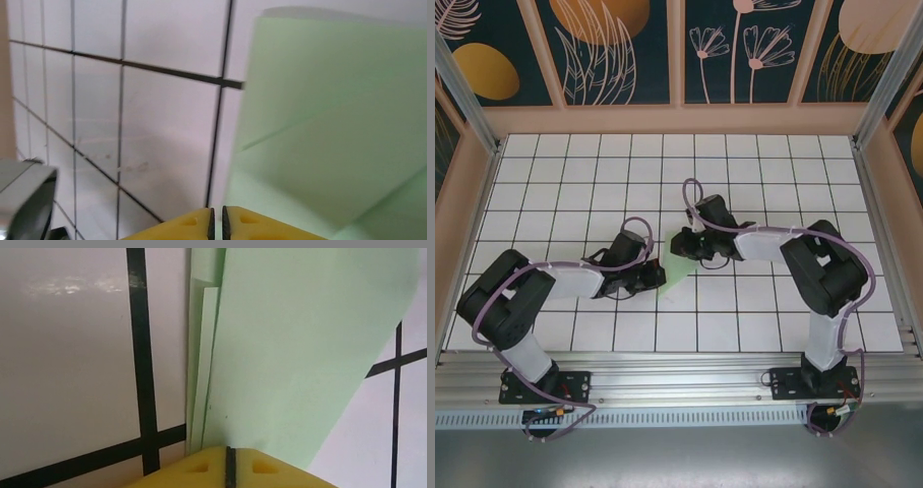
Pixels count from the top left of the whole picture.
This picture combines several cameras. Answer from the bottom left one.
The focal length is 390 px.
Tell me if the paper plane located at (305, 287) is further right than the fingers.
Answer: yes
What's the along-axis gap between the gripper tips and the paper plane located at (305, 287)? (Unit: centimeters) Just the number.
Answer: 3.1
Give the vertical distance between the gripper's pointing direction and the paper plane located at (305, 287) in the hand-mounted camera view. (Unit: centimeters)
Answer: 3.5 up
